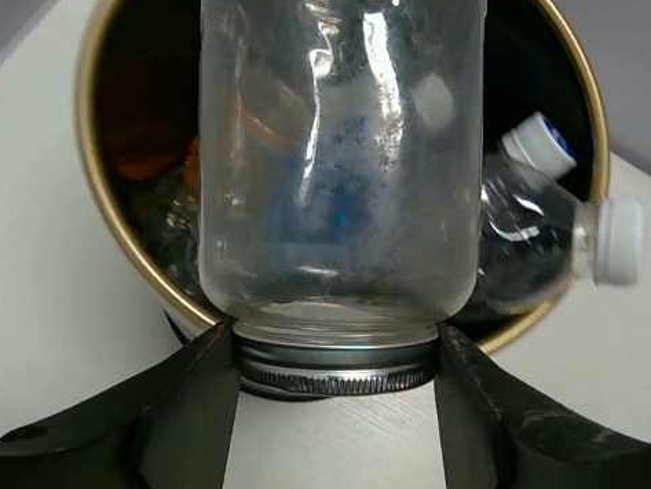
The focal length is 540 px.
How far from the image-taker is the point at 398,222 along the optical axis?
0.129 meters

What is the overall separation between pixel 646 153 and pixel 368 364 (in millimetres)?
541

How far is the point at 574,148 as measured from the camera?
24.5cm

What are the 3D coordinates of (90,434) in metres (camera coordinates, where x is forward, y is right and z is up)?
(0.075, -0.033, -0.027)

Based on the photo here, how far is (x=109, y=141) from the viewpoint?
0.728ft

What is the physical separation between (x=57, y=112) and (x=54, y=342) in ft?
0.642

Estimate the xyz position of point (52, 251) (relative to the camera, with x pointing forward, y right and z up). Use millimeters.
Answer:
(444, -218, -6)

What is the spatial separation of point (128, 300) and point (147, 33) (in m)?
0.253

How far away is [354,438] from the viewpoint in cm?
43.7

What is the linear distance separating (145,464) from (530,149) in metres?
0.220

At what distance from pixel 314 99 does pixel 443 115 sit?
0.110ft

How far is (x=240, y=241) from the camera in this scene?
0.137 meters

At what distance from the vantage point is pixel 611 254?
7.07 inches

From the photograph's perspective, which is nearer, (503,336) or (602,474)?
(602,474)

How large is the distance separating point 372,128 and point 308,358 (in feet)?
0.183

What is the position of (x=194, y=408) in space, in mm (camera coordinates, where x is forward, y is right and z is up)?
(105, -26, -32)

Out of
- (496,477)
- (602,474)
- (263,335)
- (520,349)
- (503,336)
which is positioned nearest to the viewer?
(602,474)

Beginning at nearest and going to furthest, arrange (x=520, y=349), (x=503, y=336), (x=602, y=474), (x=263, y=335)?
(x=602, y=474), (x=263, y=335), (x=503, y=336), (x=520, y=349)

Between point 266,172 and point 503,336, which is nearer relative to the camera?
point 266,172

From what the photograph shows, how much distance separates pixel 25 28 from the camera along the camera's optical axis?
498 millimetres

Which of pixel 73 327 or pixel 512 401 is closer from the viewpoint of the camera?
pixel 512 401

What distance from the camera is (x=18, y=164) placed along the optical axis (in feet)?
1.509

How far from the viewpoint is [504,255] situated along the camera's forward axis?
21.0 centimetres
